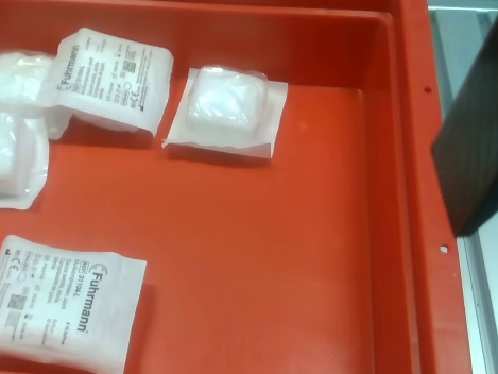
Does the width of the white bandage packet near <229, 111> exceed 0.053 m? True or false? True
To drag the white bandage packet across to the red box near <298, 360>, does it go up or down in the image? Down
